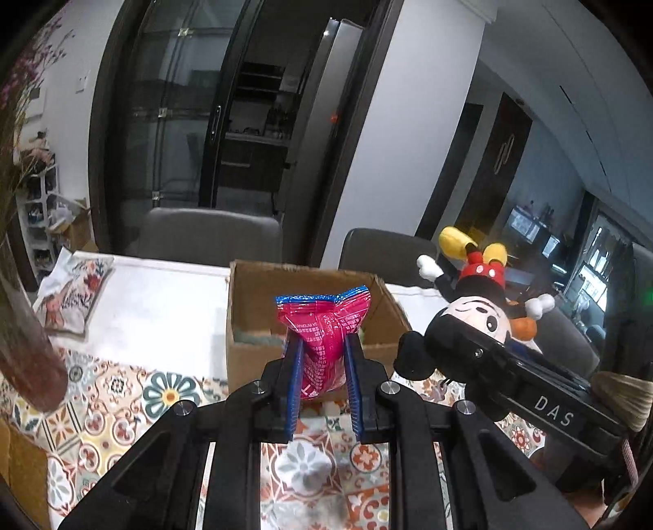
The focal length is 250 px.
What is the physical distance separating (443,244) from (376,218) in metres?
1.34

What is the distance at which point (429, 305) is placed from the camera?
0.67 m

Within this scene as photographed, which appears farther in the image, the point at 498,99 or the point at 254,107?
the point at 254,107

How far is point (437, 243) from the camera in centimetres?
284.2

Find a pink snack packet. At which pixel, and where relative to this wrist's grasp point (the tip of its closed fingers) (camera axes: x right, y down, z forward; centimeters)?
(325, 326), offset (0.1, -1.1, -1.3)

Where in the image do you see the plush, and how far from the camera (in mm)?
(478, 310), 140 mm

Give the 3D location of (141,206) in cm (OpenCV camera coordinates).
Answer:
(-114.2, -44.3, 123.0)

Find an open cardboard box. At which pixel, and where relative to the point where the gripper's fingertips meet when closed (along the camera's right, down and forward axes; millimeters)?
[245,310], offset (-125, 19, 258)

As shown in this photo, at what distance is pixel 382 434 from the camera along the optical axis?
0.07 m

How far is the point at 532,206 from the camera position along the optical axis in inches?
96.51

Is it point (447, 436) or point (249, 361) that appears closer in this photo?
point (447, 436)

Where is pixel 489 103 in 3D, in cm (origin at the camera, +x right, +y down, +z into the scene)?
(188.8, -197.7, 186.3)

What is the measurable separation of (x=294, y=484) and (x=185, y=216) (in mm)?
581

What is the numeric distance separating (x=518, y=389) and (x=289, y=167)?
5.242 ft

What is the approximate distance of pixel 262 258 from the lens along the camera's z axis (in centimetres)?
59.9

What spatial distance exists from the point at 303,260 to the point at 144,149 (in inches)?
50.71

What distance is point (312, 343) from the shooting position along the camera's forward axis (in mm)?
111

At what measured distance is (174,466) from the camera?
4.2 cm

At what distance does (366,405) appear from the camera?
0.240ft

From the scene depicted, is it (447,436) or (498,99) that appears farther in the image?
(498,99)

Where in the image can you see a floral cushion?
(74, 297)

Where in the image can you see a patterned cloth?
(114, 391)
